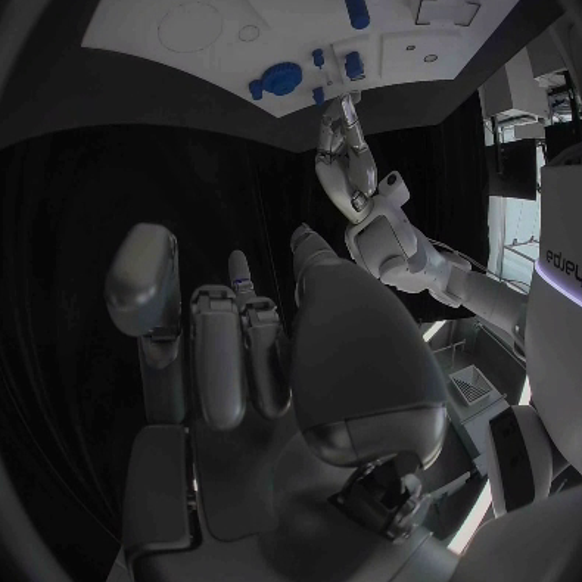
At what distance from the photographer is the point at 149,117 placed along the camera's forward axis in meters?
0.216

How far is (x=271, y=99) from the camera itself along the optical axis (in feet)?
0.972

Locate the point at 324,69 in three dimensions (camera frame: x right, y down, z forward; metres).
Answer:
(0.052, -0.274, 0.227)

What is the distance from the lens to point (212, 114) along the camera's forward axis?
0.964 ft

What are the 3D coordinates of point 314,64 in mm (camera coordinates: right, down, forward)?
(31, -239, 191)

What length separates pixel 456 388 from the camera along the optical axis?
2.087 metres

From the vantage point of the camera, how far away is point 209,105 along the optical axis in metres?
0.260

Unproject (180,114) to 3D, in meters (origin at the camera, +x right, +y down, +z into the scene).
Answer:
(-0.190, -0.238, 0.250)

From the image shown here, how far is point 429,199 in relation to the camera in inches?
46.84

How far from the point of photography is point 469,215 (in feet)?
3.484

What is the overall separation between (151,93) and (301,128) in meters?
0.455

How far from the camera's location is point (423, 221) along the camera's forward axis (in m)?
1.253

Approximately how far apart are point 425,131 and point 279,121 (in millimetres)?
1303

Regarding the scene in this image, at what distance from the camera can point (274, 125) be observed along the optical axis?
44.8cm
